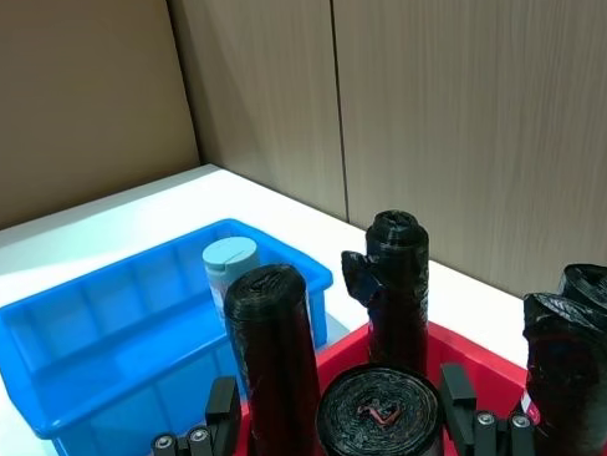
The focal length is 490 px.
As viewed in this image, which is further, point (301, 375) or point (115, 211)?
point (115, 211)

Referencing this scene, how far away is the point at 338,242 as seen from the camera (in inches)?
23.99

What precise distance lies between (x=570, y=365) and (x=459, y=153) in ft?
0.961

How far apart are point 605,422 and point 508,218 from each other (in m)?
0.261

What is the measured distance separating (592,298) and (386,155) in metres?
0.366

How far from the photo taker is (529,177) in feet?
1.385

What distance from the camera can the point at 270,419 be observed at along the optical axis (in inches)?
10.28

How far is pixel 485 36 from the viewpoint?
0.408m

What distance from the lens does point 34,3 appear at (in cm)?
71.3

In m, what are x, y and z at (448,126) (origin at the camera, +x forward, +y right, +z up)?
(0.472, 0.142, 0.099)

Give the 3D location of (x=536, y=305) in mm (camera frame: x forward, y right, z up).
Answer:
(225, 110, -37)

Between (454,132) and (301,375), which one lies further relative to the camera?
(454,132)

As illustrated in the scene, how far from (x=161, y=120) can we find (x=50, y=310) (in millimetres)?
504

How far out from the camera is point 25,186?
0.772m

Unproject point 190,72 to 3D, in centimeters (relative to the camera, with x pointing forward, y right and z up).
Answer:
(85.7, -19.4, 26.8)

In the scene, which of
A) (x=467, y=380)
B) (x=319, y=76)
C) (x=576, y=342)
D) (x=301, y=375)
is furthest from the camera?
(x=319, y=76)

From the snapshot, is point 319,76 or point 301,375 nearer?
point 301,375

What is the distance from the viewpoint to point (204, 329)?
48.0 centimetres

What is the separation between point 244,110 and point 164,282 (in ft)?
1.180

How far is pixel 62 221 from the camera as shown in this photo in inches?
30.12

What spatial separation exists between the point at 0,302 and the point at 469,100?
0.558m

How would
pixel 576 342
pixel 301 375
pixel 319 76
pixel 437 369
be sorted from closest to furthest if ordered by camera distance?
pixel 576 342, pixel 301 375, pixel 437 369, pixel 319 76

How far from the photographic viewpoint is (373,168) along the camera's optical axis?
578 mm
